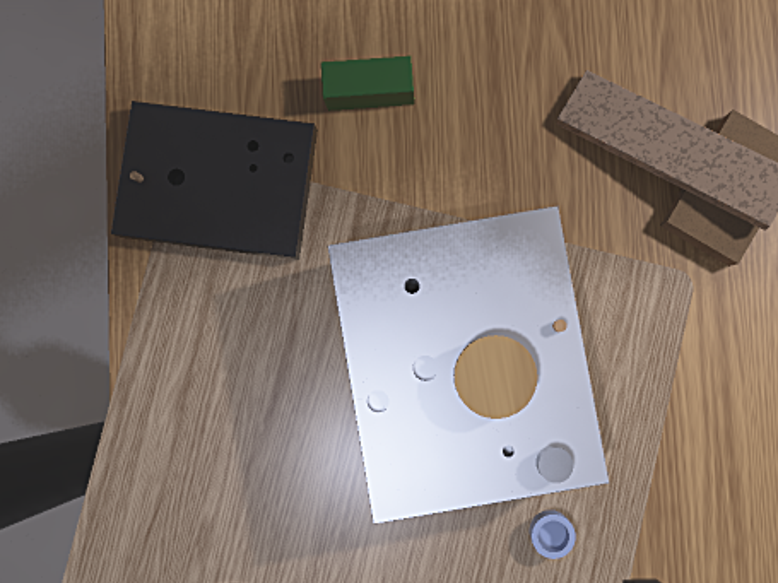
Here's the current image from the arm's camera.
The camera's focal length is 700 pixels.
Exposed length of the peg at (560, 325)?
About 0.8 centimeters.
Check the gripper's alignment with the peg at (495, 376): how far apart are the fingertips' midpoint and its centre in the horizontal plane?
About 4.6 centimeters.
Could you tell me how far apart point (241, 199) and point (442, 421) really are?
About 22.4 centimeters.
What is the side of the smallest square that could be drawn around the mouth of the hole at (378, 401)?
About 1.4 centimeters.
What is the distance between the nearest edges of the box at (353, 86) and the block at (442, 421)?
About 11.0 centimeters.
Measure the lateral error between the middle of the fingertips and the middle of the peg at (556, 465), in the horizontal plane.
About 8.1 centimeters.
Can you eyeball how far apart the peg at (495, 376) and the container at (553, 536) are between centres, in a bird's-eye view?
About 12.7 centimeters.
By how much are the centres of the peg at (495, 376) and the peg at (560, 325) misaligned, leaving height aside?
About 5.3 centimeters.
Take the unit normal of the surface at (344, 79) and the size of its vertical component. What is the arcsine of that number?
About 90°.
